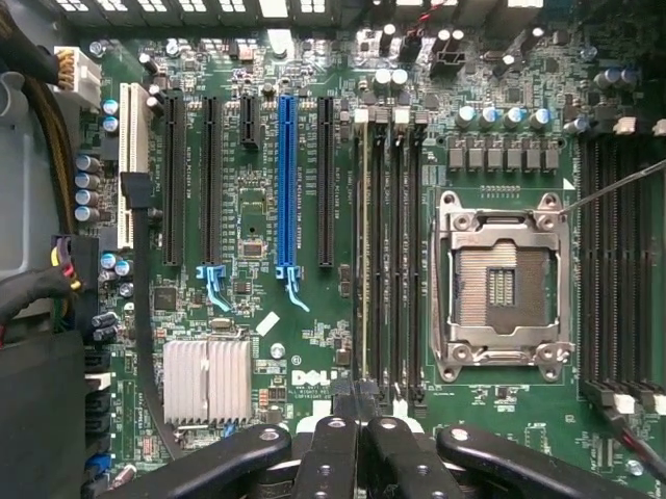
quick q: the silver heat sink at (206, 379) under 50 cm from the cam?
Yes
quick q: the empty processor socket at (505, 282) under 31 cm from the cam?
Yes
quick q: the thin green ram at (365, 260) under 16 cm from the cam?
No
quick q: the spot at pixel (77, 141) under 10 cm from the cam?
No
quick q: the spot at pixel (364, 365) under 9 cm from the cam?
No
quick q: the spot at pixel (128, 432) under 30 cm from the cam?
Yes
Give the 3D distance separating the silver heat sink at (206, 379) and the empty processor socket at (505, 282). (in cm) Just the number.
16.8
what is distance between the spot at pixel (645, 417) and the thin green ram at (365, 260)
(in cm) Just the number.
17.9
